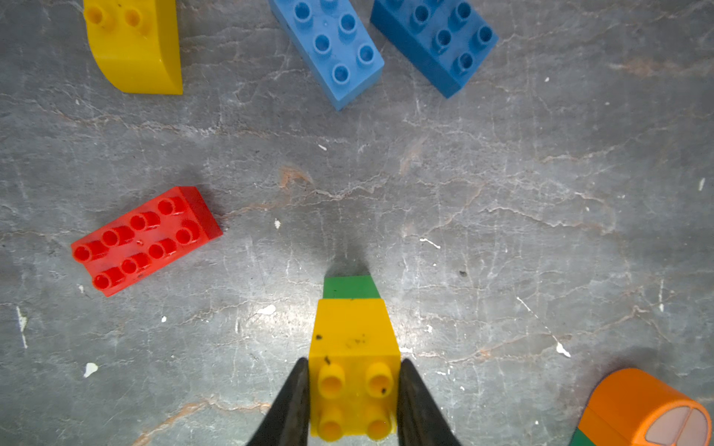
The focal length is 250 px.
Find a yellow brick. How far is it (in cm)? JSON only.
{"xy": [355, 358], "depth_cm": 8.4}
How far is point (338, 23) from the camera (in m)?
0.122
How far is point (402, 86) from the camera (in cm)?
15.2
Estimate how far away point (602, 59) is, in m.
0.161
